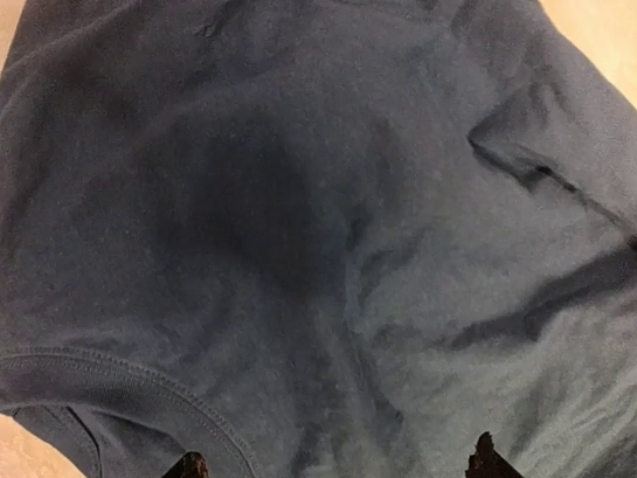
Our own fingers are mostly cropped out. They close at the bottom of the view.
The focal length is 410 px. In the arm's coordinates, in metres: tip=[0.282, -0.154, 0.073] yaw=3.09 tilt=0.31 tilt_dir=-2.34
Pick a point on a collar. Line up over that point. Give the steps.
Collar: at (133, 378)
Where the gripper would land: (304, 371)
Offset right in the image ≈ -0.063 m
Offset up in the image ≈ 0.003 m
Image right, in the arm's axes = (cos(yaw), sin(yaw)) = (cos(3.09), sin(3.09)) = (-0.999, 0.052)
Image up, in the arm's axes = (-sin(yaw), cos(yaw)) = (-0.052, -0.999)
Move = offset right · image right + offset up · image up = -0.063 · (-0.999, 0.052) + 0.003 · (-0.052, -0.999) = (0.063, -0.006) m
New position = tip + move = (0.282, -0.154) + (0.063, -0.006) = (0.345, -0.160) m
Distance to move = √(0.063² + (-0.006)²) = 0.063 m
Lined up already (within 0.02 m)? 0.063 ≥ 0.02, so no
